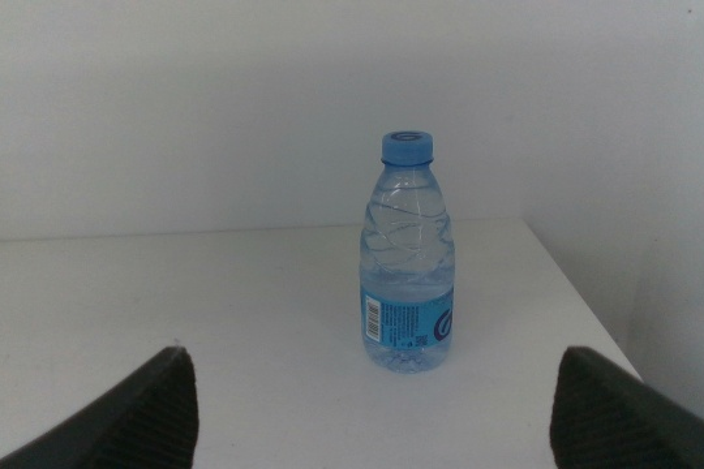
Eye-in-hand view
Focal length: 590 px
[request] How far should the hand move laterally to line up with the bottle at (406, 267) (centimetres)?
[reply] Right by 3.3 cm.
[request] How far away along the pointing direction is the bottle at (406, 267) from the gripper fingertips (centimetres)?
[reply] 25.9 cm.
